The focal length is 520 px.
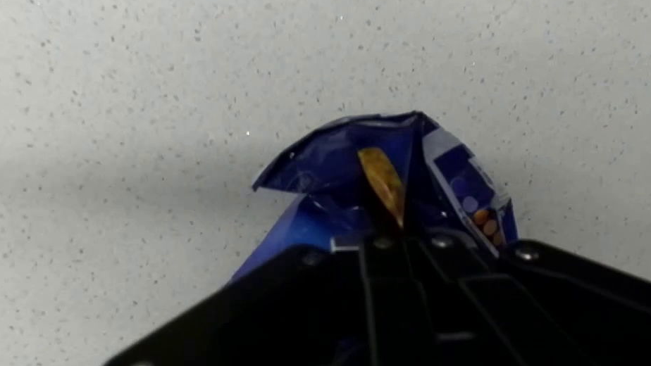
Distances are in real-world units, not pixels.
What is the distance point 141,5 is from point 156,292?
180 millimetres

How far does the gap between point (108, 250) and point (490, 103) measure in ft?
0.873

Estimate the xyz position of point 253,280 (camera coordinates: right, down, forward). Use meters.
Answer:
(-0.016, 0.021, 0.112)

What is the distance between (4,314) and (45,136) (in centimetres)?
12.0

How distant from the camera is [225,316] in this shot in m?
0.100

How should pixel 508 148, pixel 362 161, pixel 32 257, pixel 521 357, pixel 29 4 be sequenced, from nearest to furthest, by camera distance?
1. pixel 521 357
2. pixel 362 161
3. pixel 29 4
4. pixel 32 257
5. pixel 508 148

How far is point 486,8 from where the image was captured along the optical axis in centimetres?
33.2

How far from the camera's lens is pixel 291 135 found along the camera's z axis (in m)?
0.325

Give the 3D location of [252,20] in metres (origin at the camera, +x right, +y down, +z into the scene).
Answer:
(-0.043, -0.096, 0.300)

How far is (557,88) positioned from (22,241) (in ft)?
1.180

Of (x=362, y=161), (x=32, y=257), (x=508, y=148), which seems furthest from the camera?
(x=508, y=148)

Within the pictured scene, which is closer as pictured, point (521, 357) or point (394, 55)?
point (521, 357)

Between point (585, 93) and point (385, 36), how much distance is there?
0.149 meters

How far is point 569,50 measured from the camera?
13.88 inches

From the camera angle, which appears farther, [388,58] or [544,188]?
[544,188]

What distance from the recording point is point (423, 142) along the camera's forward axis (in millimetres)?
165

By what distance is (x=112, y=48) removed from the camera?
0.286 metres

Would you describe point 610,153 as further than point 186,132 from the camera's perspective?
Yes

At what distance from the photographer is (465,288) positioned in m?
0.105

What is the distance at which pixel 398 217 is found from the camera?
14.6cm

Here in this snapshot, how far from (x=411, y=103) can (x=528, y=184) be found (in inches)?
4.26

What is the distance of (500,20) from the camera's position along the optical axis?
336mm

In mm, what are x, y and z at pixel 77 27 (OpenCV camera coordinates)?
(-139, -87, 279)
